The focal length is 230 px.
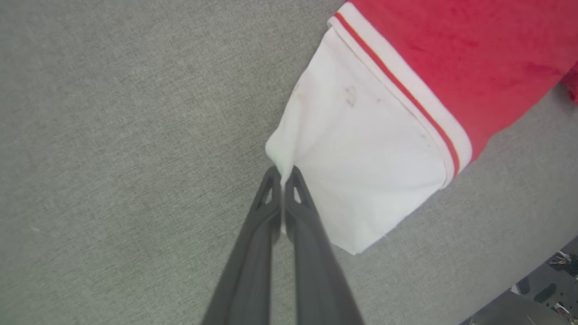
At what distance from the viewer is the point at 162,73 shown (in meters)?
0.155

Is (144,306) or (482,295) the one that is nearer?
(144,306)

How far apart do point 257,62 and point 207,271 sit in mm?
145

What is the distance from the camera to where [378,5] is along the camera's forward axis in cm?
16.2

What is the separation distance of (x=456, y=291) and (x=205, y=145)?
22.1 cm

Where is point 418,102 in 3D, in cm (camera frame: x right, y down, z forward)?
(8.9, -4.1, 15.7)

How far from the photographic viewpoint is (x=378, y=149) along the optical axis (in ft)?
0.504

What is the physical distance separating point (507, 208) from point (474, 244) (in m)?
0.040

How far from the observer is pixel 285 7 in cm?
16.0

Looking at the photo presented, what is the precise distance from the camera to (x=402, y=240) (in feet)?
0.553

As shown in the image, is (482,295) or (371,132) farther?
(482,295)

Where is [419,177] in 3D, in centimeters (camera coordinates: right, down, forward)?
(8.6, 1.0, 15.3)

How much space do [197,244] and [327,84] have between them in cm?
13.8

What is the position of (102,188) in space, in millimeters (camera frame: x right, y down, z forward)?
(-122, 17, 150)

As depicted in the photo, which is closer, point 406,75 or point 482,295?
point 406,75

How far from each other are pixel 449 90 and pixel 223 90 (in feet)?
0.530

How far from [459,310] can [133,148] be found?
274 millimetres

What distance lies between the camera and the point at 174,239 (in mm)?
154

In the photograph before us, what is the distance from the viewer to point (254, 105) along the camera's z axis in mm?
158

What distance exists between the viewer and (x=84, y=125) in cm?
15.0

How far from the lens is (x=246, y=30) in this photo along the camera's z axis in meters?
0.159
